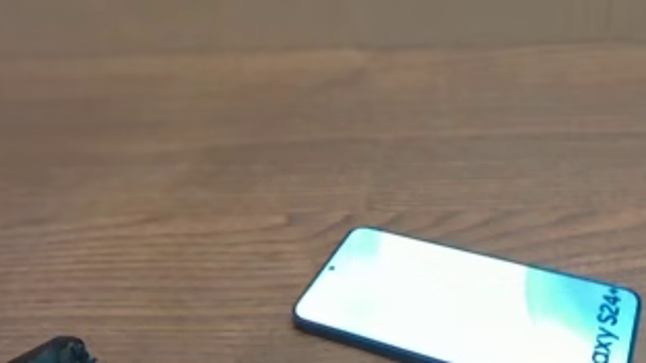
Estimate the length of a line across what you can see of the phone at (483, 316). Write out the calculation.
True size ≈ 15.7 cm
Edges: (320, 270), (630, 359)
Apparent size = √((630 − 320)² + (359 − 270)²) = 323 px
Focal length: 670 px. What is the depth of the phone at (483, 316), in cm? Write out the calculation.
Depth = focal length × true size / apparent size = 670 × 15.7 / 323 = 32.6 cm
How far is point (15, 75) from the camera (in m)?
0.595
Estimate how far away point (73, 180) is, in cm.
44.3
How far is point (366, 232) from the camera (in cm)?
37.6
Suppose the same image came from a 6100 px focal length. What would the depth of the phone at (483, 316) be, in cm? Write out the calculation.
Depth = focal length × true size / apparent size = 6100 × 15.7 / 323 = 296.5 cm
